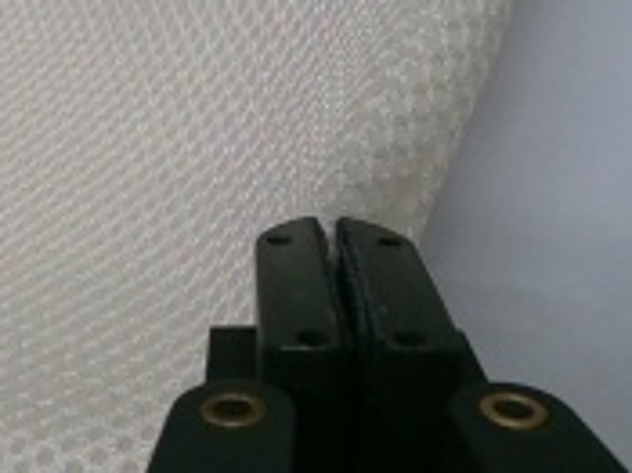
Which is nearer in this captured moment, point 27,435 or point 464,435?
point 464,435

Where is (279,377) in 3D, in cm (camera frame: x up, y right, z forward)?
(-1.4, -0.4, 7.8)

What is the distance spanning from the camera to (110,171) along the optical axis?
16.5cm

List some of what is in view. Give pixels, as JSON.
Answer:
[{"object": "mesh bag", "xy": [37, 185]}]

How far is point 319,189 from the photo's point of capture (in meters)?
0.136

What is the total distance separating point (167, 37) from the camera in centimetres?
17.4

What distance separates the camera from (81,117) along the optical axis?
172mm

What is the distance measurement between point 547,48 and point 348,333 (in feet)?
0.335

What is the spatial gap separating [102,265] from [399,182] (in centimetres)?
6.6

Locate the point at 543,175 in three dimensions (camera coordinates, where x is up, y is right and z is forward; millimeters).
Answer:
(11, 42, 149)

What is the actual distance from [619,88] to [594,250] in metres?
0.037

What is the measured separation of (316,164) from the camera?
0.148 metres

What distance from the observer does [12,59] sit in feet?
0.594

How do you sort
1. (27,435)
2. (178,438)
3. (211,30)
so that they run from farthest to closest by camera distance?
(211,30), (27,435), (178,438)

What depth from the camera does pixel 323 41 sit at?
0.533 feet

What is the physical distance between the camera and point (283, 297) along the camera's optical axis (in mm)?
87

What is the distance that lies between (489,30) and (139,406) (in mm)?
83

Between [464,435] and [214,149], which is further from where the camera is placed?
[214,149]
